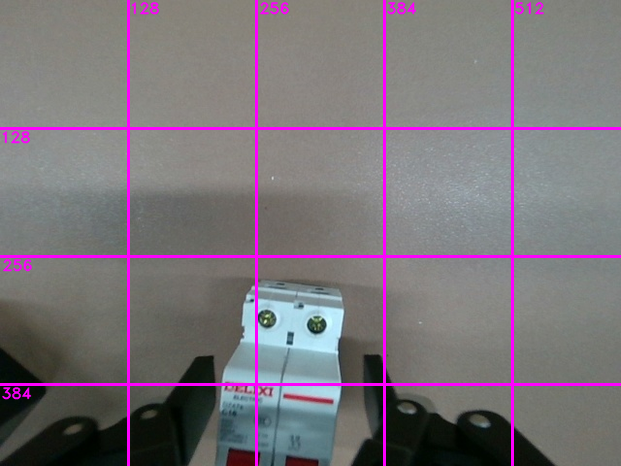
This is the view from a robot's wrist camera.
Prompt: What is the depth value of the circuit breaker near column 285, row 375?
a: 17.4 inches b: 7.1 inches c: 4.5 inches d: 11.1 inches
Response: c

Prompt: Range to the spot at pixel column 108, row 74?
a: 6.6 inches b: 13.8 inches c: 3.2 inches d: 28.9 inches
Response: a

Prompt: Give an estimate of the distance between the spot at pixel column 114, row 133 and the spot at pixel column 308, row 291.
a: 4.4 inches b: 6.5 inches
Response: a

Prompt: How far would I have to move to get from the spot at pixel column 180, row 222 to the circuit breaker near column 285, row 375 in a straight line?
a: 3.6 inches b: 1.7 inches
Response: a

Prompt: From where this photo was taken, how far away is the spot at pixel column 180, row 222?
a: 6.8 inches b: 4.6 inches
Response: a

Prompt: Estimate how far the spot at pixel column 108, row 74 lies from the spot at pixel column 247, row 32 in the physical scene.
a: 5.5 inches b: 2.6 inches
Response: b

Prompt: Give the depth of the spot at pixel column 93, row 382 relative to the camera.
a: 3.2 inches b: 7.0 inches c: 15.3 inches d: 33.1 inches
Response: b

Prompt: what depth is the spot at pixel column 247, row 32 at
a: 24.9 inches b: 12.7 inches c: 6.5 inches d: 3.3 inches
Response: c

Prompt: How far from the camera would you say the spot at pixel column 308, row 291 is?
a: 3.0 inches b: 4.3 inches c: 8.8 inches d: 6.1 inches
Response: d

